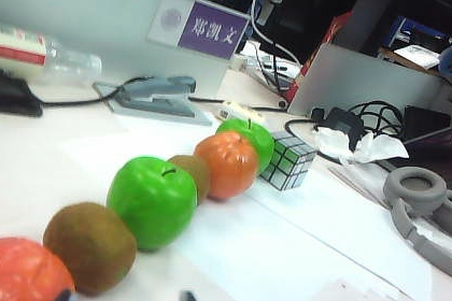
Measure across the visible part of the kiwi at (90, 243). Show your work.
Physical span ~ 6.9 cm
Edge pixels: (63, 207), (119, 281)
Span in pixels = sqrt((119 - 63)**2 + (281 - 207)**2) = 93 px
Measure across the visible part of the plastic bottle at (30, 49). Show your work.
Physical span ~ 6.3 cm
Edge pixels: (22, 78), (35, 32)
Span in pixels = sqrt((35 - 22)**2 + (78 - 32)**2) = 48 px
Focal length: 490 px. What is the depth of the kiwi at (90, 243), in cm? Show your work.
Distance = focal length * physical span / span in pixels = 490 * 6.9 / 93 = 36.4 cm
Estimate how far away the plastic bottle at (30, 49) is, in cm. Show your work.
Distance = focal length * physical span / span in pixels = 490 * 6.3 / 48 = 64.3 cm
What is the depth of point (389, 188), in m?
0.757
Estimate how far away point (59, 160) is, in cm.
52.2
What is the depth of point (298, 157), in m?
0.645
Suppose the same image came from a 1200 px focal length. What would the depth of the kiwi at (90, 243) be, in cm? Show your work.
Distance = focal length * physical span / span in pixels = 1200 * 6.9 / 93 = 89.0 cm
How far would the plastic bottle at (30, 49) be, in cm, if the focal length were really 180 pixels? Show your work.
Distance = focal length * physical span / span in pixels = 180 * 6.3 / 48 = 23.6 cm
